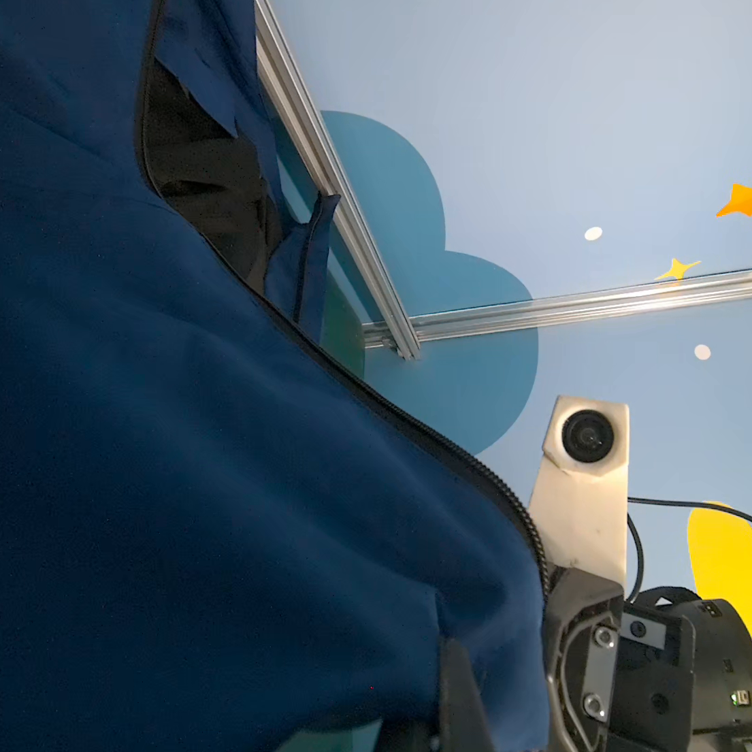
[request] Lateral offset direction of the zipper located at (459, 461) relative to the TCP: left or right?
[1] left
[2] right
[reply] [2] right
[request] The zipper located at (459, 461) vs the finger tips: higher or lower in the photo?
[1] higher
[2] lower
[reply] [1] higher
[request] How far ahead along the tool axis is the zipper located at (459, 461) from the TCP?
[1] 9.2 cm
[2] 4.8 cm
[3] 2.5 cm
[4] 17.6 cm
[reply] [2] 4.8 cm
